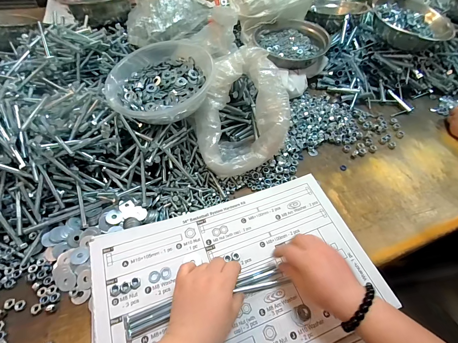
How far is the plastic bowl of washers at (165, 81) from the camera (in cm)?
47.3
